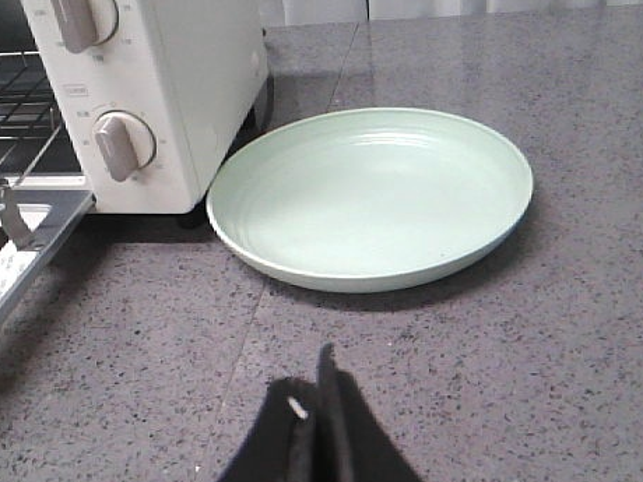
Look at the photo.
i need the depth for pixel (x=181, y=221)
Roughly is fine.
Approximately 44 centimeters.

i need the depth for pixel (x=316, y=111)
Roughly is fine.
Approximately 57 centimeters.

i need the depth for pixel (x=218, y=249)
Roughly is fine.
Approximately 42 centimeters.

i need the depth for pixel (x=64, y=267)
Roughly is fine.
Approximately 43 centimeters.

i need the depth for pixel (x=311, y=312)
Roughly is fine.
Approximately 37 centimeters.

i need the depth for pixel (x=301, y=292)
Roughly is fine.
Approximately 38 centimeters.

